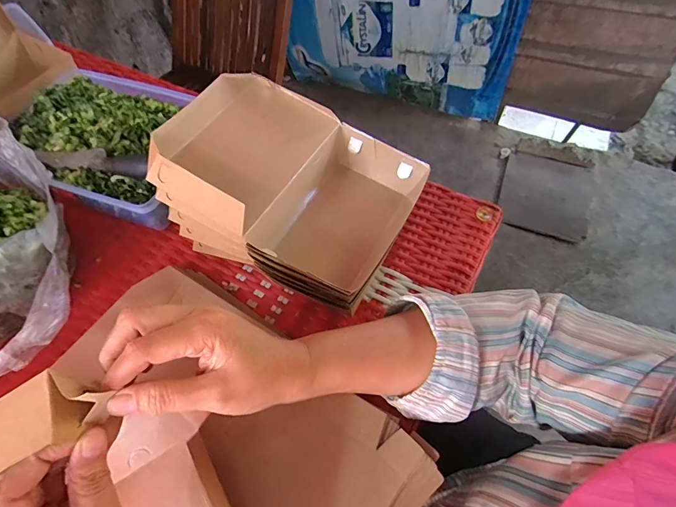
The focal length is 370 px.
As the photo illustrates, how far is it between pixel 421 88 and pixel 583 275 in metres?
0.981

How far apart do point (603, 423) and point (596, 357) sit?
0.044 meters

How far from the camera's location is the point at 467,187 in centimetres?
146.9

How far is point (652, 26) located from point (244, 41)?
1.413m

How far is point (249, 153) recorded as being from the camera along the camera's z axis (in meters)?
0.381

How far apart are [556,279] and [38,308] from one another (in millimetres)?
1404

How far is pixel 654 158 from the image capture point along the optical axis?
2.007 m

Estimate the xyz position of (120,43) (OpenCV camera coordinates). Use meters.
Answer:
(-0.746, -0.721, 1.279)

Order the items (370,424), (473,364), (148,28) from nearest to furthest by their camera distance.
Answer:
(473,364), (370,424), (148,28)

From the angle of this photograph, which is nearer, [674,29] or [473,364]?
[473,364]

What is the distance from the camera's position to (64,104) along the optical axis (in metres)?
0.454

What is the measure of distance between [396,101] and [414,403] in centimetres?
162.6

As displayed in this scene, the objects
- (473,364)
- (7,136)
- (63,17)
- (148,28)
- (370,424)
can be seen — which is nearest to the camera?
(473,364)

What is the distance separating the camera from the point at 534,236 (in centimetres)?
140.7

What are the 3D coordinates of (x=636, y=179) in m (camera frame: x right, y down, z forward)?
(1.301, -0.323, 1.643)

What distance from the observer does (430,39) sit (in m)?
1.420

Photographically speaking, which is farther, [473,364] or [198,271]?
[198,271]

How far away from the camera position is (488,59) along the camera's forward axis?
1.449 metres

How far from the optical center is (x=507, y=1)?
1261mm

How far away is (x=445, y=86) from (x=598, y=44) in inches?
20.83

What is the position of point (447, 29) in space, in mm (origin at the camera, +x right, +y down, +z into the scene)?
(401, -822, 1377)

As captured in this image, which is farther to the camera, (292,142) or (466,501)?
(292,142)

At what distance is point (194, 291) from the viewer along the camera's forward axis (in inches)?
15.49
